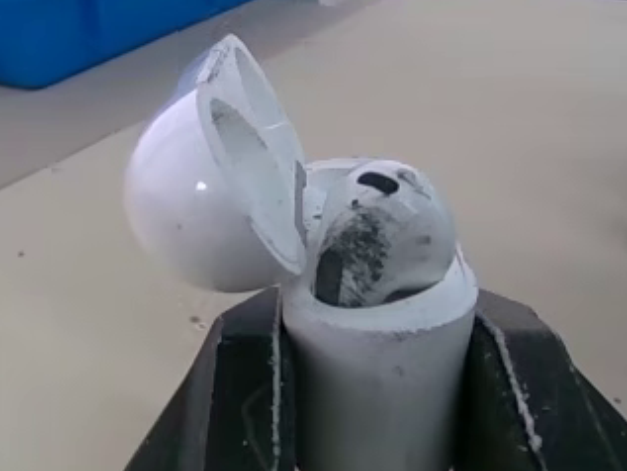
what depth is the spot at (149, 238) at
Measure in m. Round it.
0.07
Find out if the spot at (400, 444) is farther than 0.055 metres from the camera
Yes.
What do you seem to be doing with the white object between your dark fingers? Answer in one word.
Holding
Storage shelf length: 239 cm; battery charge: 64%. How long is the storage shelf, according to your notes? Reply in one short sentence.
The storage shelf is 239 cm long.
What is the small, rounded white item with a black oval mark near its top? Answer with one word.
Earbud
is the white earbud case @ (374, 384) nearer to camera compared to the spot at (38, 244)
Yes.
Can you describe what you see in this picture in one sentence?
A white earbud case with its lid open and an earbud inside is held between two dark gripper fingers above a pale surface, with something blue in the top left corner.
